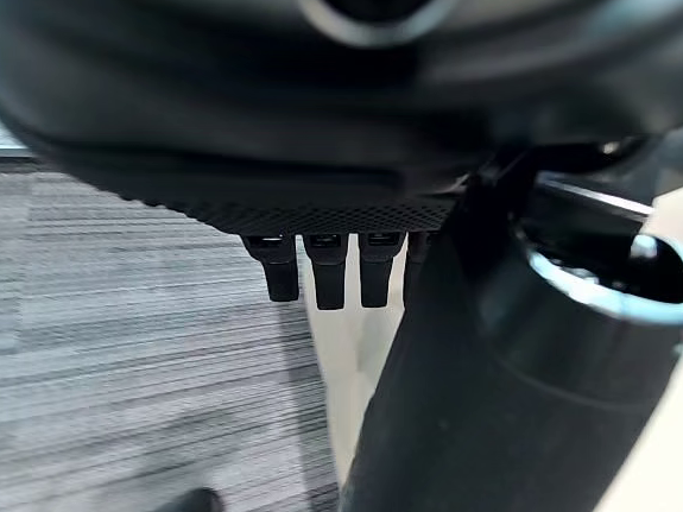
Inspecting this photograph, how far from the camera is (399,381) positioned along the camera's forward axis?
0.248 ft

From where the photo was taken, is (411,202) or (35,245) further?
(35,245)

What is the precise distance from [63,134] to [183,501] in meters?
0.546

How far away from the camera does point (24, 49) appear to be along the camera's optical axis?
4.7 cm

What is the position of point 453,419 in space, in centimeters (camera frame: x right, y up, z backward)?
(2.1, -3.1, -6.5)

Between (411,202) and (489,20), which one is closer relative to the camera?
(489,20)

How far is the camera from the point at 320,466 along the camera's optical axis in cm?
53.8

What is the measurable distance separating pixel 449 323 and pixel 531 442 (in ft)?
0.078

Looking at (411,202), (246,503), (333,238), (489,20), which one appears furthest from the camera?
(246,503)

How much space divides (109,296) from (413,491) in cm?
58.7

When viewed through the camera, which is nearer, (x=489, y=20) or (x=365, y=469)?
(x=489, y=20)

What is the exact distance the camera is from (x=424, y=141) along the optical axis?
5.5 centimetres

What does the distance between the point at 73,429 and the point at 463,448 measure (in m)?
0.587

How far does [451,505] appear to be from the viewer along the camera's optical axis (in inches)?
2.80

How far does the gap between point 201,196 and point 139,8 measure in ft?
0.105

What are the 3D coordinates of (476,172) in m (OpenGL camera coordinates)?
(0.023, 0.014, -0.062)

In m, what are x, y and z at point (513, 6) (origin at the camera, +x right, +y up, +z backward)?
(0.019, 0.028, -0.041)

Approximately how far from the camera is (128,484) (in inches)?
18.52

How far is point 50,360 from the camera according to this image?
1.624 feet

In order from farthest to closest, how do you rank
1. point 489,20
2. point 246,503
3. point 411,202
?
point 246,503 → point 411,202 → point 489,20

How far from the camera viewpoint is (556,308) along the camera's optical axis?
0.170ft

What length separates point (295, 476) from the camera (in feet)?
1.723

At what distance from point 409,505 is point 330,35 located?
0.296 ft
